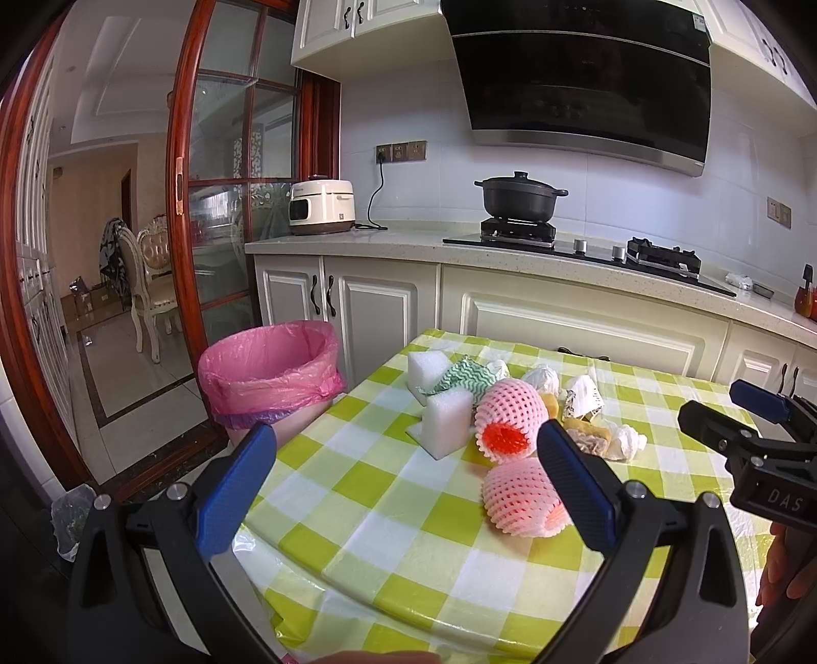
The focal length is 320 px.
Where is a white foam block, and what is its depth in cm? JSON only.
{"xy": [427, 367], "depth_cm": 46.1}
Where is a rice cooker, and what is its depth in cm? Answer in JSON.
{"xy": [321, 206], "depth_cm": 111.5}
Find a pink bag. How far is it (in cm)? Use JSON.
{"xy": [268, 383], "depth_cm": 39.6}
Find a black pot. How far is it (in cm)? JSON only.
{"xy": [520, 199], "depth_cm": 77.6}
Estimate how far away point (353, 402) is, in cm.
48.8
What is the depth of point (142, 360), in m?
1.835
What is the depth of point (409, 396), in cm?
50.3
